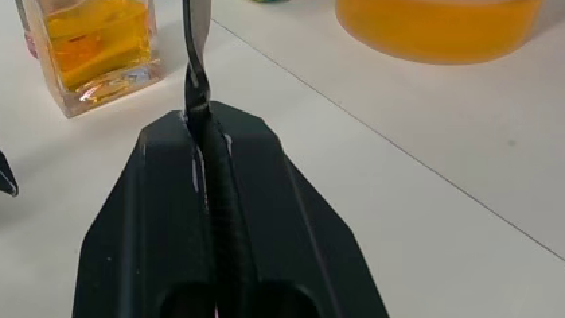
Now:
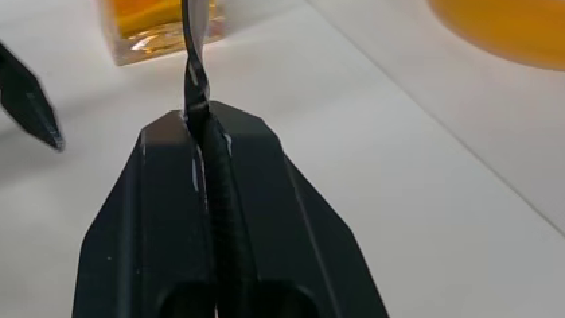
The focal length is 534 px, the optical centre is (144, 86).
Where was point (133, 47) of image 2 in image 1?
[81, 98]
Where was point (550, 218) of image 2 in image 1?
[472, 194]
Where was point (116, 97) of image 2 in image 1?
[69, 148]
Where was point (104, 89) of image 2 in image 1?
[57, 142]
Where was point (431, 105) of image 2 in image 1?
[357, 111]
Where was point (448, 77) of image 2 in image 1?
[368, 84]
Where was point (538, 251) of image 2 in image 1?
[467, 224]
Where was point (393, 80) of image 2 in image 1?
[320, 94]
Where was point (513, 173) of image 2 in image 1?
[435, 159]
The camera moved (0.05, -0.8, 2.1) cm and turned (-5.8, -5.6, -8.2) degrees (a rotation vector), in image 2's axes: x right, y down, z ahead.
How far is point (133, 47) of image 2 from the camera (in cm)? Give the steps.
In image 1: (81, 98)
Lens distortion: small
Without the rotation = (81, 98) rotated by (5.8, 5.6, 8.2) degrees = (136, 39)
Shift in y = 39 - 47 = -8 px, too small to triangulate
Estimated depth ≈ 38.9 cm
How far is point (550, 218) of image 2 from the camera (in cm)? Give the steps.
In image 1: (472, 194)
Lens distortion: too large to triangulate
Estimated depth ≈ 28.6 cm
